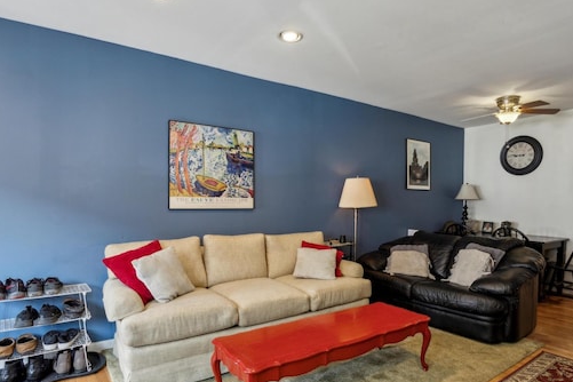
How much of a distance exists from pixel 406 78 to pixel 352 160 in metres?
1.28

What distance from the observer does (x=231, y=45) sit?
3.10 m

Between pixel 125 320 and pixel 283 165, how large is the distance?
232 cm

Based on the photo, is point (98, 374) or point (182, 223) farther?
point (182, 223)

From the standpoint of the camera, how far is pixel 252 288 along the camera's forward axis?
3024 mm

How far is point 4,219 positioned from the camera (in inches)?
108

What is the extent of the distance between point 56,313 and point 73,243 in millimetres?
573

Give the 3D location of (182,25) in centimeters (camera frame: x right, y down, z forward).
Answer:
(-78, -124, 279)

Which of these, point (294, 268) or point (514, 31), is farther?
point (294, 268)

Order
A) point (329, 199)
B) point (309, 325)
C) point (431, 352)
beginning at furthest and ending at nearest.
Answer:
1. point (329, 199)
2. point (431, 352)
3. point (309, 325)

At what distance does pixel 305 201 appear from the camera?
427cm

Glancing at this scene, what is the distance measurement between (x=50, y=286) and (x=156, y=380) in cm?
108

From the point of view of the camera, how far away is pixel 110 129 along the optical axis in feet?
10.3

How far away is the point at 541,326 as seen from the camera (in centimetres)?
353

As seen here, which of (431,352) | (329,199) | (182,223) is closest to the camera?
(431,352)

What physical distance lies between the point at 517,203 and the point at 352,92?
3.30 metres

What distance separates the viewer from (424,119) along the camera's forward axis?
5.58 metres

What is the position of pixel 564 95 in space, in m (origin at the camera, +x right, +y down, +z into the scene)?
(3.34, -1.14, 4.16)

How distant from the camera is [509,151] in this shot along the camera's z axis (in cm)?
552

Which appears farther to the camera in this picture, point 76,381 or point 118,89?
point 118,89

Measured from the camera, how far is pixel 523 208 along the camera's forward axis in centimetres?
533

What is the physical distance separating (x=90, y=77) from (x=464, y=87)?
12.3 feet

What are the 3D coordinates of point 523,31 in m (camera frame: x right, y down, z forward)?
(1.82, -1.22, 2.69)
